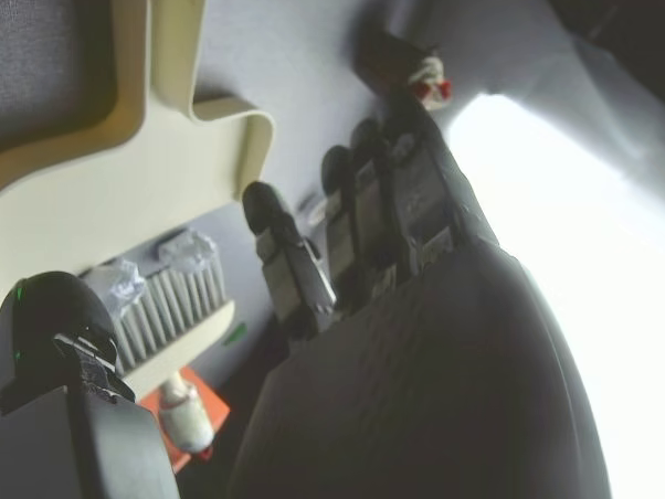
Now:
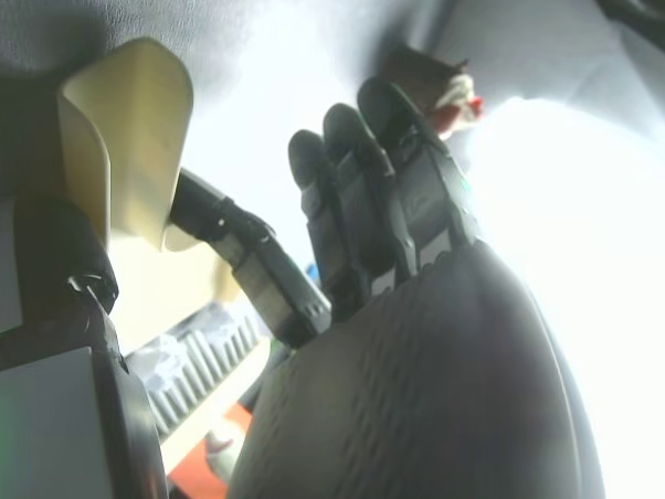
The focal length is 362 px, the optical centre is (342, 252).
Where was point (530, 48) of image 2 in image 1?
[496, 46]
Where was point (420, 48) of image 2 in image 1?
[398, 34]
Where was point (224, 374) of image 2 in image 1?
[187, 328]
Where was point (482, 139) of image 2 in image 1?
[452, 133]
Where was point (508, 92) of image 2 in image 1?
[476, 86]
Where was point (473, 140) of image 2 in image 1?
[444, 133]
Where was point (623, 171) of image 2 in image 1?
[575, 165]
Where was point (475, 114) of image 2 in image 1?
[443, 96]
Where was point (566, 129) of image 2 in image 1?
[525, 124]
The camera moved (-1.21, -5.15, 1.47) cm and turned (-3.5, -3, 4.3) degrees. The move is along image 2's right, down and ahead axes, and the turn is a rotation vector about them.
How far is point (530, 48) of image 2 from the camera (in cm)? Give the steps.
Match in image 1: (496, 46)
Lens distortion: small
Corrected for the turn = (496, 46) rotated by (3.5, 3, -4.3) degrees = (508, -2)
Shift in y = -2 - 48 = -50 px
Pixels from centre = -2 - 252 = -254 px
Depth = (focal length * move down - pixels from centre * move ahead) / shift = (362 * (-5.15) - (-254) * 1.47) / (-50) = (-1864.3 - (-373.38)) / (-50) = -1490.92 / (-50) = 29.8 cm
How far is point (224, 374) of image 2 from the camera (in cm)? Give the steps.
Match in image 1: (187, 328)
Lens distortion: small
Corrected for the turn = (187, 328) rotated by (3.5, 3, -4.3) degrees = (216, 314)
Shift in y = 314 - 374 = -60 px
Pixels from centre = 314 - 252 = 62 px
Depth = (focal length * move down - pixels from centre * move ahead) / shift = (362 * (-5.15) - 62 * 1.47) / (-60) = (-1864.3 - 91.14) / (-60) = -1955.44 / (-60) = 32.6 cm
